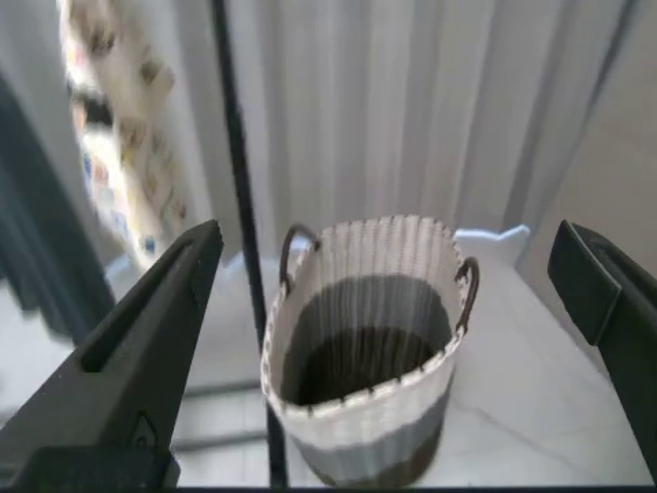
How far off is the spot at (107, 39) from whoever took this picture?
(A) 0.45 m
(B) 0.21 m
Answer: A
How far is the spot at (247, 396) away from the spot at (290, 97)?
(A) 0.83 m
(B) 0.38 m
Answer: A
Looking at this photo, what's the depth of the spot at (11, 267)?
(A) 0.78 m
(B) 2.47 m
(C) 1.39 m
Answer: A
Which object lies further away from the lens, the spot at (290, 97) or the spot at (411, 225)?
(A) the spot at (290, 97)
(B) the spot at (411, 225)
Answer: A
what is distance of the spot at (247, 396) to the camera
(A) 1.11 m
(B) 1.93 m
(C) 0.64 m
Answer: A
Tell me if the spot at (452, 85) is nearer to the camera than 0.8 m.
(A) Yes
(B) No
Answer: B
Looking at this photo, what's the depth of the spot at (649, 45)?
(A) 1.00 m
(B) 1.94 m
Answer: A
